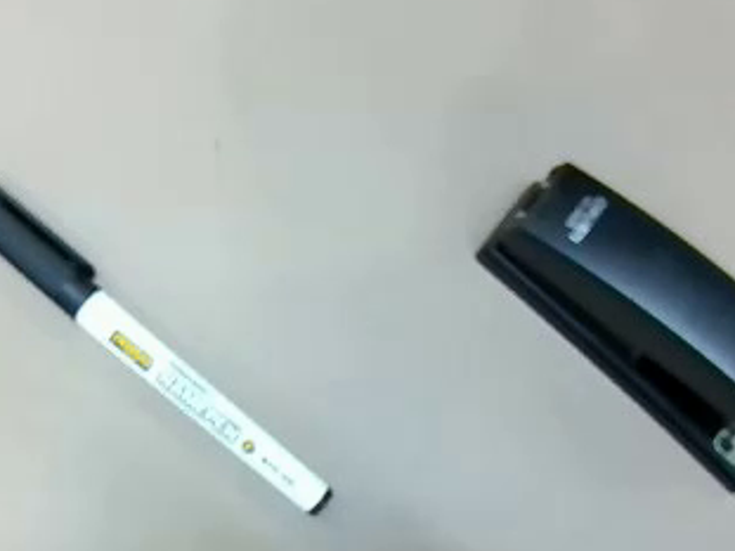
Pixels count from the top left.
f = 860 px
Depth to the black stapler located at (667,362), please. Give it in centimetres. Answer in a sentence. The black stapler located at (667,362) is at a depth of 24 centimetres.
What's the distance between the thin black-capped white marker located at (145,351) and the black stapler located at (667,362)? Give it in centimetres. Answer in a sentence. The straight-line distance between the thin black-capped white marker located at (145,351) and the black stapler located at (667,362) is 15 centimetres.
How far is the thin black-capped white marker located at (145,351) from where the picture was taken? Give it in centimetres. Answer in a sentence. The thin black-capped white marker located at (145,351) is at a depth of 24 centimetres.
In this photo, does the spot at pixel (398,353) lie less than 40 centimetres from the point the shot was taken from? Yes
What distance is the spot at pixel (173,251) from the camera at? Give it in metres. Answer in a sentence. Measured from the camera, the spot at pixel (173,251) is 0.25 metres away.
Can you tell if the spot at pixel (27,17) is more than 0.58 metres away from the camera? No
